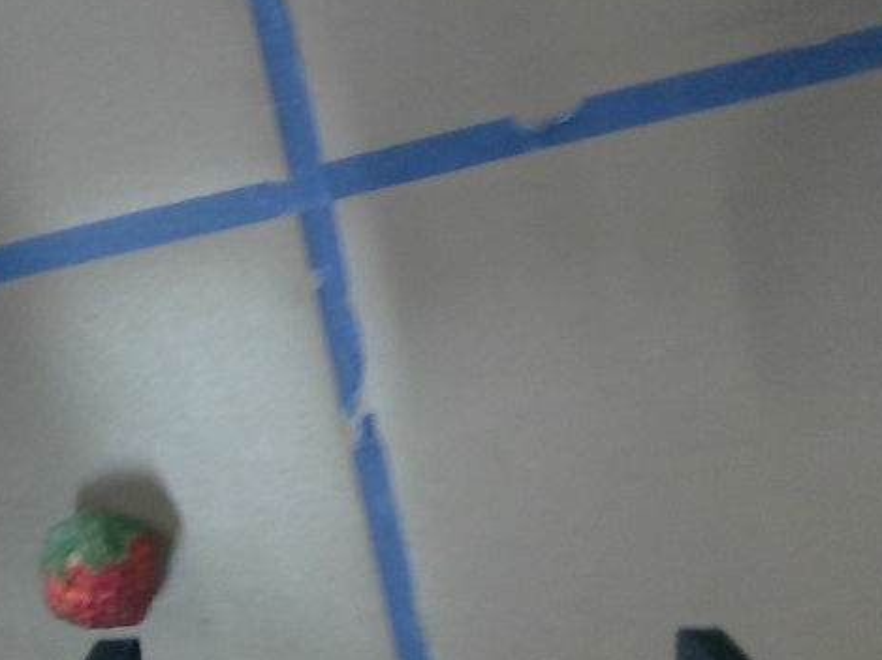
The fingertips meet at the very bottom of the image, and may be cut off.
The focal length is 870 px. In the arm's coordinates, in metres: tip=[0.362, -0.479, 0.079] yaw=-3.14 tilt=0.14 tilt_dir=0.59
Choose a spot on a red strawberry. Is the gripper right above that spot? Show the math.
Red strawberry: pixel (98, 557)
Spot straight below the gripper: (420, 485)
Offset right in the picture ≈ -0.087 m
Offset up in the picture ≈ -0.015 m
Picture right, in the arm's axes = (cos(yaw), sin(yaw)) = (cos(-3.14), sin(-3.14)) = (-1.000, -0.002)
Picture up, in the arm's axes = (-sin(yaw), cos(yaw)) = (0.002, -1.000)
Move = offset right × picture right + offset up × picture up = -0.087 × (-1.000, -0.002) + (-0.015) × (0.002, -1.000) = (0.087, 0.015) m
New position = tip + move = (0.362, -0.479) + (0.087, 0.015) = (0.449, -0.464) m
Length of the move = √(0.087² + 0.015²) = 0.088 m
Lined up (within 0.02 m)? 0.088 ≥ 0.02, so no
